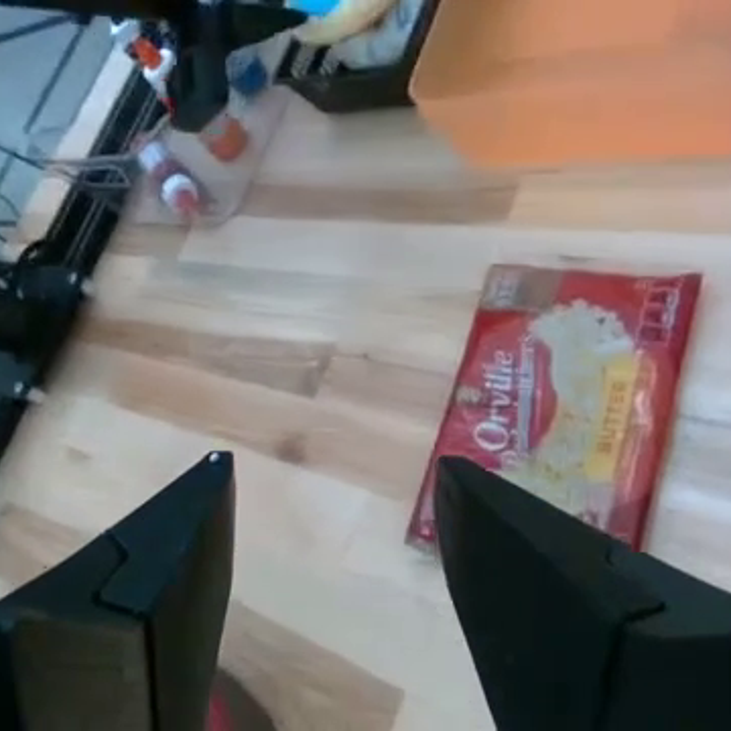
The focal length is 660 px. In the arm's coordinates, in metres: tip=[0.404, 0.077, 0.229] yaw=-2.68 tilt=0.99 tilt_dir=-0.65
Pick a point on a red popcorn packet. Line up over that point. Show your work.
Red popcorn packet: pixel (561, 409)
Where the gripper would land: (612, 630)
Error right in the image ≈ 0.001 m
Error up in the image ≈ 0.099 m
Image right, in the arm's axes = (cos(yaw), sin(yaw)) = (cos(-2.68), sin(-2.68)) = (-0.895, -0.445)
Image up, in the arm's axes = (-sin(yaw), cos(yaw)) = (0.445, -0.895)
Move = error right × image right + error up × image up = 0.001 × (-0.895, -0.445) + 0.099 × (0.445, -0.895) = (0.043, -0.089) m
Target = tip + move = (0.404, 0.077) + (0.043, -0.089) = (0.447, -0.012) m
Length of the move = √(0.043² + (-0.089)²) = 0.099 m
Lined up before moving (within 0.02 m)? 0.099 ≥ 0.02, so no
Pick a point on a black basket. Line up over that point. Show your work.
Black basket: pixel (344, 90)
Where the gripper would land: (612, 630)
Error right in the image ≈ -0.093 m
Error up in the image ≈ 0.369 m
Image right, in the arm's axes = (cos(yaw), sin(yaw)) = (cos(-2.68), sin(-2.68)) = (-0.895, -0.445)
Image up, in the arm's axes = (-sin(yaw), cos(yaw)) = (0.445, -0.895)
Move = error right × image right + error up × image up = -0.093 × (-0.895, -0.445) + 0.369 × (0.445, -0.895) = (0.247, -0.289) m
Target = tip + move = (0.404, 0.077) + (0.247, -0.289) = (0.651, -0.212) m
Length of the move = √(0.247² + (-0.289)²) = 0.380 m
Lined up before moving (within 0.02 m)? 0.380 ≥ 0.02, so no
